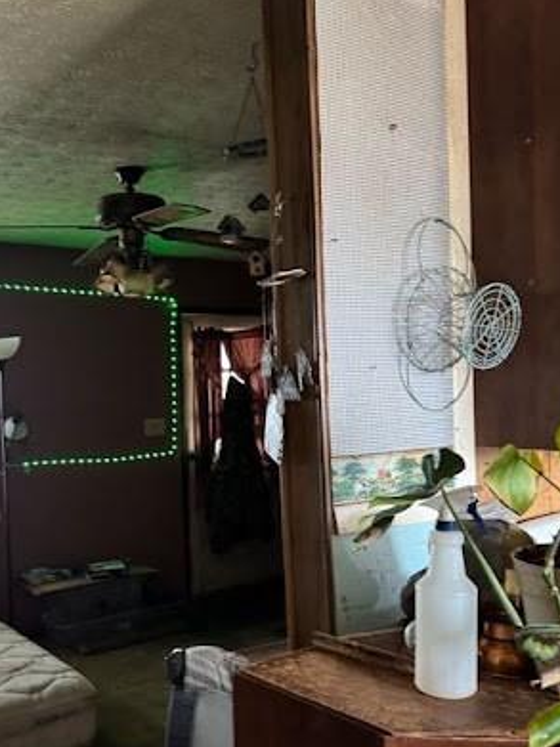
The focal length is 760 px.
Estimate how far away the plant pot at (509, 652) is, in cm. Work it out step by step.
Endpoints: (502, 618), (502, 678)
Physical span ≈ 8.1 cm
Span in the image = 678 − 618 = 60 px
Distance = focal length × physical span ÷ span in the image = 760 × 8.1 ÷ 60 = 102.6 cm
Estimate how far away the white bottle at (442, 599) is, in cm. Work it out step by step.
Endpoints: (446, 520), (445, 700)
Physical span ≈ 23.4 cm
Span in the image = √((446 − 445)² + (700 − 520)²) = 180 px
Distance = focal length × physical span ÷ span in the image = 760 × 23.4 ÷ 180 = 98.8 cm
